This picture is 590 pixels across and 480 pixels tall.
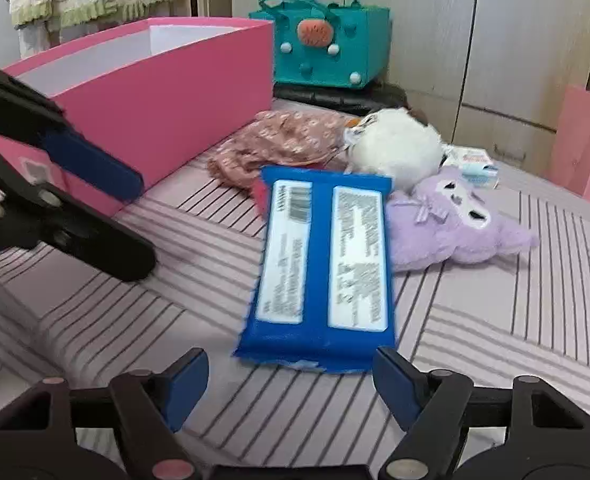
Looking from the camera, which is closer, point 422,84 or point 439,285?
point 439,285

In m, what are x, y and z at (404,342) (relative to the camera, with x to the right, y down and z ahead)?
(0.060, 0.056, 0.207)

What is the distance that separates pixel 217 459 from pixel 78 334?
0.11 m

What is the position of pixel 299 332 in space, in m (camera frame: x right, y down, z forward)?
(0.002, 0.045, 0.193)

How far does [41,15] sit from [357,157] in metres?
1.09

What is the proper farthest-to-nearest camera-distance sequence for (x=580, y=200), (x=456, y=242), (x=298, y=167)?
1. (x=580, y=200)
2. (x=298, y=167)
3. (x=456, y=242)

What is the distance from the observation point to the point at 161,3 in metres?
1.14

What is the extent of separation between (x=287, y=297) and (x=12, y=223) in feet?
0.46

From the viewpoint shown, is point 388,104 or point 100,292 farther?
point 388,104

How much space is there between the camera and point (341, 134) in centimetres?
28.1

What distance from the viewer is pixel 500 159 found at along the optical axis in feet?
3.42

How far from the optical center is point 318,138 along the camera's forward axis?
10.45 inches

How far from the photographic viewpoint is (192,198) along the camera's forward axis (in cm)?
30.8

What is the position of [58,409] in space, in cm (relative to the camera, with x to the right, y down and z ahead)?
(-5.0, 3.5, 6.7)

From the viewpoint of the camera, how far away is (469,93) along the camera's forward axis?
972mm

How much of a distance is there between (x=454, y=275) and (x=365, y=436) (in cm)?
13.2

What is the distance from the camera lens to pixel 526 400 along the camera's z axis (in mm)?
72

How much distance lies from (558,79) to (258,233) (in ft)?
3.35

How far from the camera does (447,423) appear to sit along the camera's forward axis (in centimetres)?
6.9

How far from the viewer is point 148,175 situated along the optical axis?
313 millimetres

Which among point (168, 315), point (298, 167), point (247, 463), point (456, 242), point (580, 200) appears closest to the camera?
point (247, 463)

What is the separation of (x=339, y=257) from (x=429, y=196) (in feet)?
0.29

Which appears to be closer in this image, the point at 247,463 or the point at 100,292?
the point at 247,463
